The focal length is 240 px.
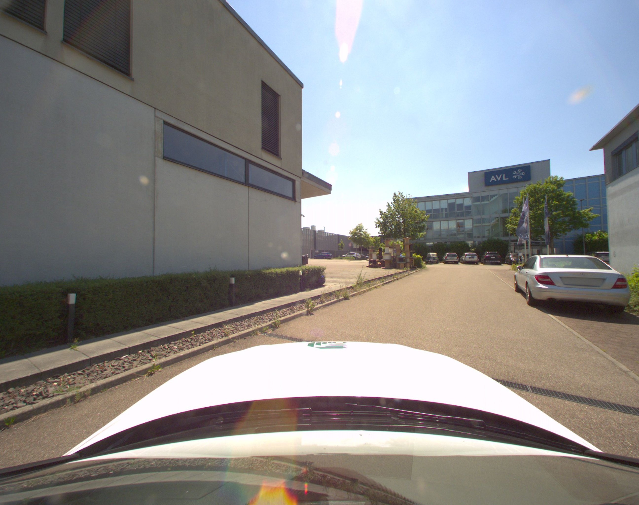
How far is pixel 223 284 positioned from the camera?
19.3 ft

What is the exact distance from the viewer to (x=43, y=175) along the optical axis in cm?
421

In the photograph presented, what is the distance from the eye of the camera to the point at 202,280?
5.43 meters

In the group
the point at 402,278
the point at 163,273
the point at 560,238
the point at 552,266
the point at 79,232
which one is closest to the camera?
the point at 79,232

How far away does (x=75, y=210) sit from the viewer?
456 centimetres

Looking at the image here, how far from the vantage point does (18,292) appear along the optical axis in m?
3.24

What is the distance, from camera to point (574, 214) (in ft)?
88.8

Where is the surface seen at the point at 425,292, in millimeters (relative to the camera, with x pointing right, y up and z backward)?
(4028, -1602, -9498)

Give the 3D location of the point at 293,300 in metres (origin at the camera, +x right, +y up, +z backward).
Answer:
(-0.86, -1.39, -6.85)

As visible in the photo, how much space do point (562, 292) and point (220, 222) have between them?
929 cm

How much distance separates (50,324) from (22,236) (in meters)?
1.77

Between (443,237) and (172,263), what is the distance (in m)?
42.7

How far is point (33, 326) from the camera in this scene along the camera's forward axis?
331cm

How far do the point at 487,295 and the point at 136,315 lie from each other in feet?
33.0

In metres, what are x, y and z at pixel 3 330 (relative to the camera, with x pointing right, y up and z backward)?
(-4.16, -1.02, -3.10)

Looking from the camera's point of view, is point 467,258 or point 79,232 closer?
point 79,232

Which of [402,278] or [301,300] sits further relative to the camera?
[402,278]

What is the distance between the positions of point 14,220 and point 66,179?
103 centimetres

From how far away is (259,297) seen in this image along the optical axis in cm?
727

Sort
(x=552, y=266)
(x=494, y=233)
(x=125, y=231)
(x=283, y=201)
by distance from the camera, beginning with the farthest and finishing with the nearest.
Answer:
(x=494, y=233), (x=283, y=201), (x=552, y=266), (x=125, y=231)

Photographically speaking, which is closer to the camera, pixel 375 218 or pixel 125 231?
pixel 125 231

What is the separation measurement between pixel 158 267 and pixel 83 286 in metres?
1.85

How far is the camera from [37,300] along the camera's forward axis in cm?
335
